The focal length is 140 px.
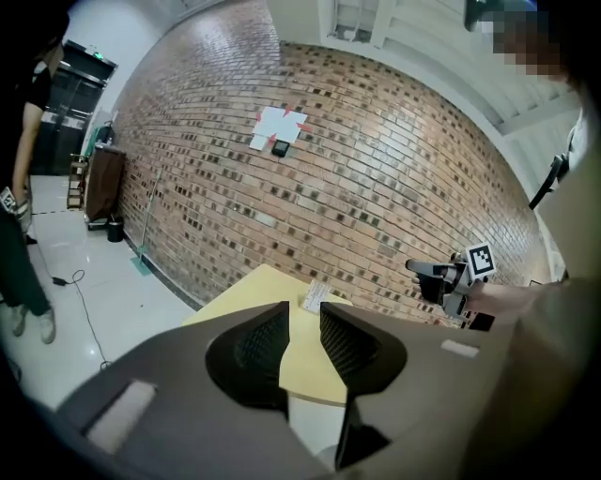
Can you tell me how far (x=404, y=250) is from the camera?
0.746 m

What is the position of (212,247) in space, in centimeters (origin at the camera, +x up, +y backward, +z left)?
(-7.2, -89.7, 62.6)

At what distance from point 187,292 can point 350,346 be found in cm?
145.6

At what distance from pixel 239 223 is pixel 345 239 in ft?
2.126

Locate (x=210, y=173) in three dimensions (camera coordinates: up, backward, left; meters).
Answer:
(0.434, -0.826, 0.624)

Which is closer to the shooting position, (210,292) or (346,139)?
(346,139)

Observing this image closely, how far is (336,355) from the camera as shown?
0.076 metres

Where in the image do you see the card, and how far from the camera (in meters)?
(315,296), 0.591 meters

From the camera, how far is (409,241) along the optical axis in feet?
2.407

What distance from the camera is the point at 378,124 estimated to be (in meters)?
0.655

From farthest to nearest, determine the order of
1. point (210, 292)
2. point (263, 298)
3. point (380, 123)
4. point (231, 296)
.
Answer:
point (210, 292) → point (380, 123) → point (263, 298) → point (231, 296)

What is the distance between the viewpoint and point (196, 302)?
98.3 centimetres

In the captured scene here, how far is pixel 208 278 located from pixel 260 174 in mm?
855

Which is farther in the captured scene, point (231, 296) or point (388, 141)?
point (388, 141)

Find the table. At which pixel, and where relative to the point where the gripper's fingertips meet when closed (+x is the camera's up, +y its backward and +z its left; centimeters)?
(267, 287), offset (-18.7, -52.7, 17.1)

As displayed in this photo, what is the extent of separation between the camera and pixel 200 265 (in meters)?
0.936

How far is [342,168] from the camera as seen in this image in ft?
2.388

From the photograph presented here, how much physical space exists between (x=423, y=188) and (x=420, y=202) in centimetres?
9.2

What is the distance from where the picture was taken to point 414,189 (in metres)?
0.688
